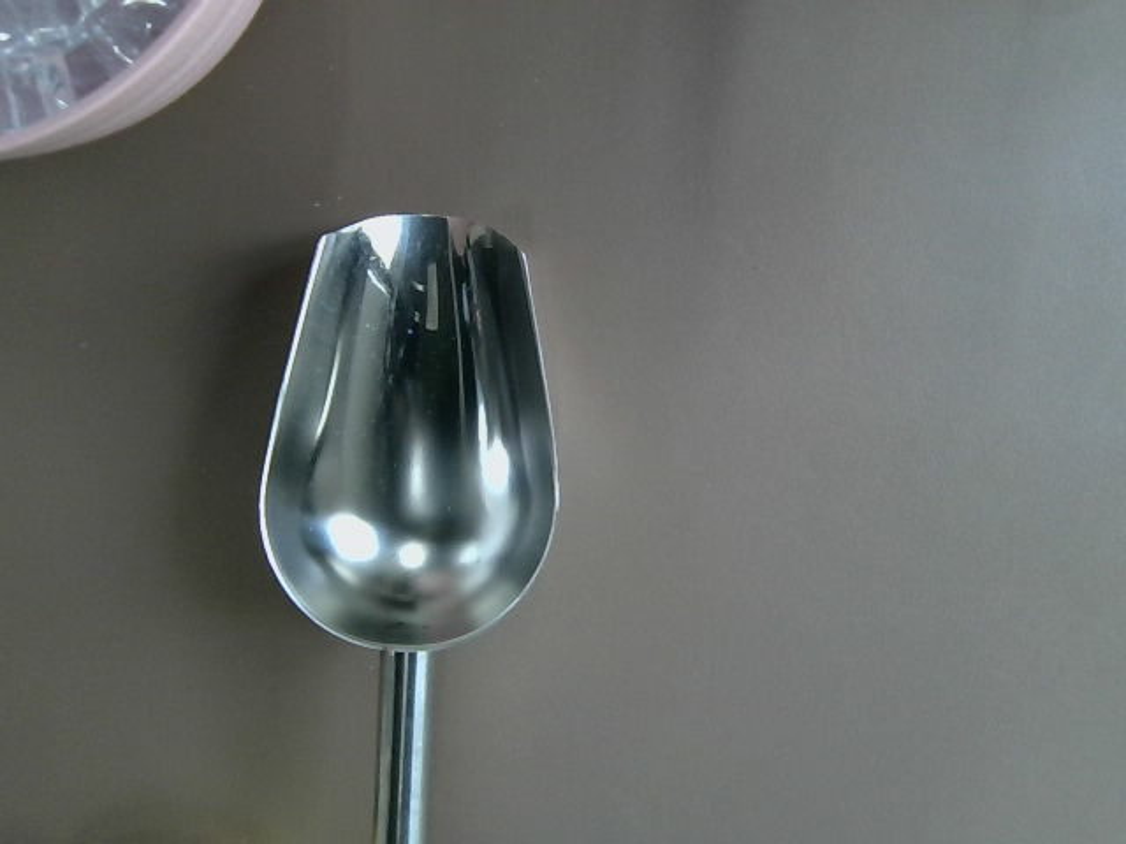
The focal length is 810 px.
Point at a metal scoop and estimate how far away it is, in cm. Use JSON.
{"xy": [409, 502], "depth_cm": 28.8}
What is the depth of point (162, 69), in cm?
20.0
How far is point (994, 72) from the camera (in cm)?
29.4
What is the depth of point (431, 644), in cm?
26.5
